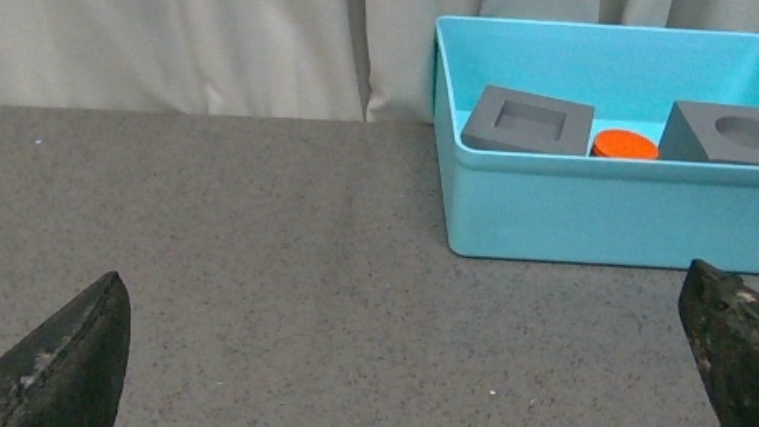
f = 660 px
1. Quick one: lateral offset from the jaws to the blue box at (558, 207)?
149 millimetres right
2. For the next grasp on the square-recessed cube at (510, 119), shift left or shift right?
right
3. Suppose you drive the end effector forward by 200 millimetres. Would you still come up short of the blue box at (558, 207)? Answer yes or no.
yes
4. Along the approach axis only, how far from the fingertips to the square-recessed cube at (510, 119)?
395 millimetres
